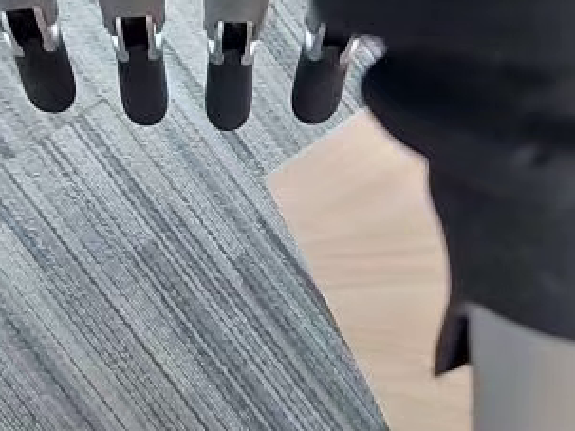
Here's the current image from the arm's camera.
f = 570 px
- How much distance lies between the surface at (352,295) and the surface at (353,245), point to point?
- 0.06 m
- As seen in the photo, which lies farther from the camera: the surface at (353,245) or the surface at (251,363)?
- the surface at (251,363)
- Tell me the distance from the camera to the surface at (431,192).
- 0.06 m
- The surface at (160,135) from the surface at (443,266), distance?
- 0.33 m
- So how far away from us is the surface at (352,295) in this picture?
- 0.55 m
